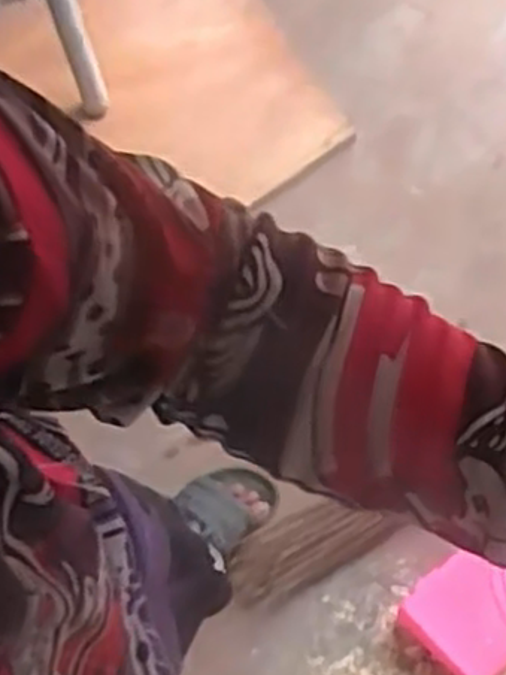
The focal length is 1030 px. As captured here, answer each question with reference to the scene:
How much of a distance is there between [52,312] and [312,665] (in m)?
1.165

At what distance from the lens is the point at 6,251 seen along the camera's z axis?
0.308 meters

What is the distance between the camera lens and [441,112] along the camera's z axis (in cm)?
183.8

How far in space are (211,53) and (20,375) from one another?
149.0 cm

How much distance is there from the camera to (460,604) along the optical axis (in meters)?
1.383

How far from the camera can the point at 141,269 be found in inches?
14.06

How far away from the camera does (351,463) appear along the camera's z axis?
1.267 feet

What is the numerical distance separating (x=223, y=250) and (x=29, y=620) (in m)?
0.153

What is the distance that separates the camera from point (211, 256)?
15.16 inches

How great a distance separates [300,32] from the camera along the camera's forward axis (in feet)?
6.412

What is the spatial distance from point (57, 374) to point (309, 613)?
1141 mm

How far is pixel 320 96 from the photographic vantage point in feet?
5.691

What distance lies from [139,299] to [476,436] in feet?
0.412

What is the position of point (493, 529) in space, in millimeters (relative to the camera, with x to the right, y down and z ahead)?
(84, 67, 353)

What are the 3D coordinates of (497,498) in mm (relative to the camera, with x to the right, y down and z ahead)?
(84, 55, 346)

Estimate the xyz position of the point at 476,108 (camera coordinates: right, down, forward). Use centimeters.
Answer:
(38.4, -38.6, 181.6)

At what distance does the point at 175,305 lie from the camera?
36.8 cm

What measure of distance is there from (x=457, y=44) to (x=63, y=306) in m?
1.653
